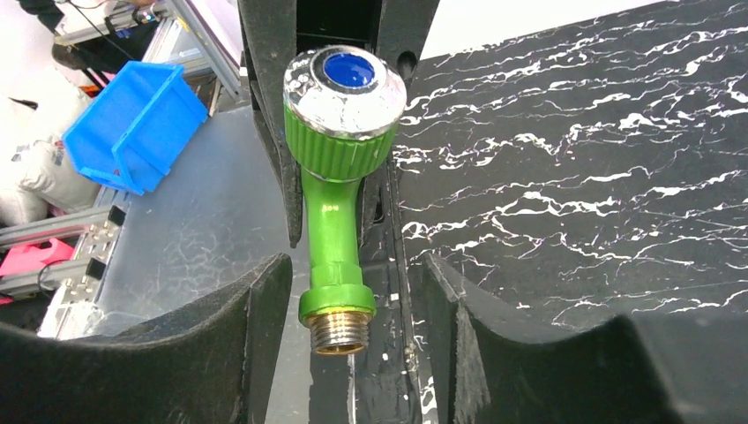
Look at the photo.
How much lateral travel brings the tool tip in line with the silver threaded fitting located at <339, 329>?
left: 0.004 m
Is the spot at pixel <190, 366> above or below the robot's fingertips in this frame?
below
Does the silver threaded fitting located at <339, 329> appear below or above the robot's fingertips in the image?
below
